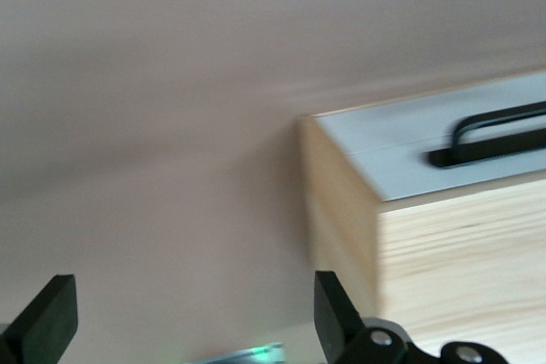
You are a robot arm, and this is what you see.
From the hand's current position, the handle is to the right.
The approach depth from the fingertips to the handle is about 6.7 in.
